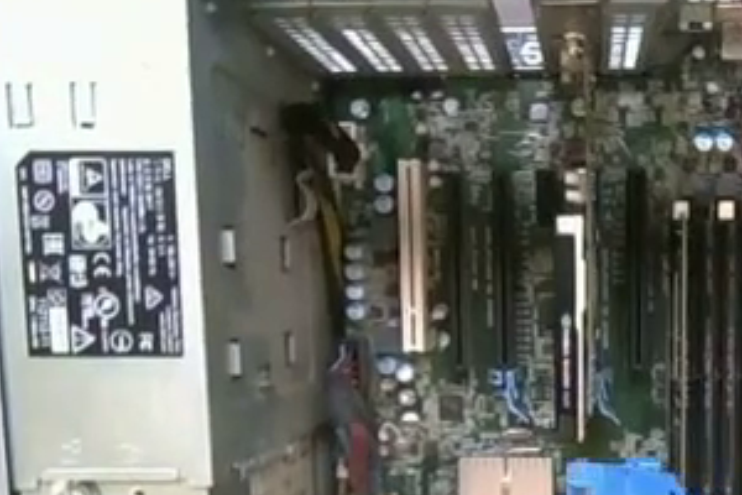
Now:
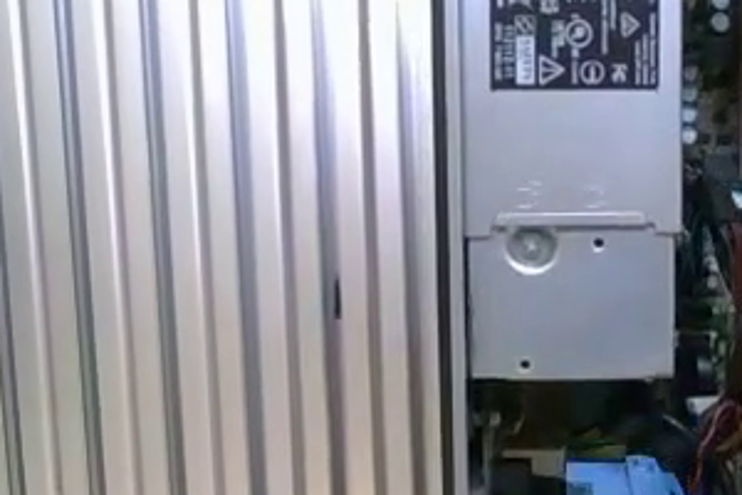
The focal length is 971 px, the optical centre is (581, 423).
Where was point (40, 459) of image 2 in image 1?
out of view
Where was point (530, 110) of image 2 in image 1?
[65, 376]
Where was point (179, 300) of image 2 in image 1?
out of view
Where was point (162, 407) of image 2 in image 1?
out of view
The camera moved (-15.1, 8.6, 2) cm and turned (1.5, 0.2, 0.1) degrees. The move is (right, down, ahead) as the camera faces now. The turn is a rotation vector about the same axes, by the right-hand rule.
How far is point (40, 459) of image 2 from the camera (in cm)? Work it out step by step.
Match in image 1: out of view, so can't triangulate
Estimated depth ≈ 47.1 cm
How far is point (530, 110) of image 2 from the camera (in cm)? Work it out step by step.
Match in image 1: (65, 376)
Lens distortion: small
Without the rotation = (65, 376) rotated by (-1.5, -0.2, -0.1) degrees = (61, 402)
Parallax in x = 61 - 530 = -469 px
Pixels from centre = 61 - 581 = -520 px
Depth = (focal length × move right - pixels from centre × move ahead) / parallax = (971 × (-15.1) - (-520) × 2) / (-469) = (-14662.1 - (-1040)) / (-469) = -13622.1 / (-469) = 29.0 cm
